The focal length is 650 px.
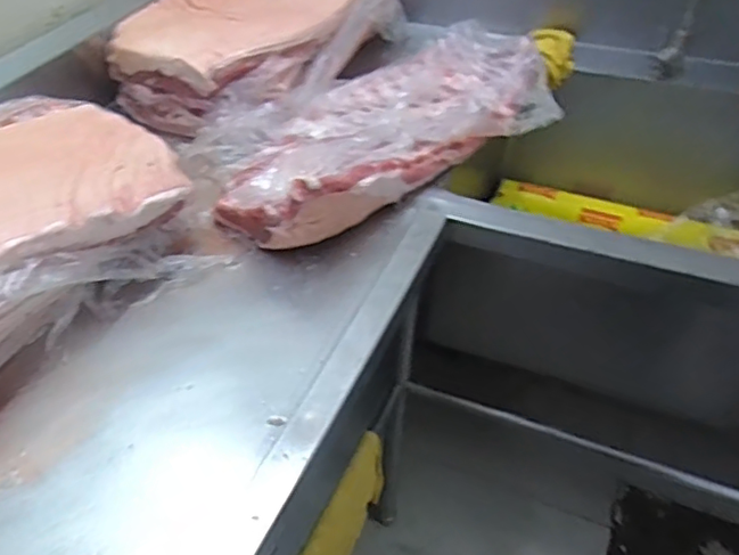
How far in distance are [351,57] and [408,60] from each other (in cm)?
10.1

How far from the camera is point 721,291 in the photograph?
84.2 cm

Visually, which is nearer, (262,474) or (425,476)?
(262,474)

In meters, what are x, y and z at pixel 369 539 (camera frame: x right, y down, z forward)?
(-0.003, 0.588, 1.420)

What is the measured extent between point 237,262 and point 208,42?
1.395ft

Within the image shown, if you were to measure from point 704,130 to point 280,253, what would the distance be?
841 mm

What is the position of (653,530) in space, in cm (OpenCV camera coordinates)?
(64.0, 58.7, 155.5)

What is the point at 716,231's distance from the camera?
4.131 feet

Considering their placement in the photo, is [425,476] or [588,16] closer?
[588,16]

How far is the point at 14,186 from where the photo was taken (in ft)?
2.400

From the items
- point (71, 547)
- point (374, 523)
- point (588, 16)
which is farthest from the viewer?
point (374, 523)

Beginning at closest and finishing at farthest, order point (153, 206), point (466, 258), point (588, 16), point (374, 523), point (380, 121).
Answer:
point (153, 206)
point (380, 121)
point (466, 258)
point (588, 16)
point (374, 523)

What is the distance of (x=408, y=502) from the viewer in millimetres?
1482

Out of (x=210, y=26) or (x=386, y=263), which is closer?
(x=386, y=263)

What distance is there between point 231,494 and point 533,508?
114.1 centimetres

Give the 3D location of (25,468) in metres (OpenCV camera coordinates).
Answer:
(-0.345, 0.192, 0.595)

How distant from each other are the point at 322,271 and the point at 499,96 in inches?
17.77

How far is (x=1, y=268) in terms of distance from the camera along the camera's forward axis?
0.634 metres

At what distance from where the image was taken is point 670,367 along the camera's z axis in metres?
1.176

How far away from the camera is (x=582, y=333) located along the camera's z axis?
115.3 cm

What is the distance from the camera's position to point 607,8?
4.205 feet

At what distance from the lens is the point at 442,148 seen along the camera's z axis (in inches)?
38.95

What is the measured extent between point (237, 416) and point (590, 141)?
1.119 meters
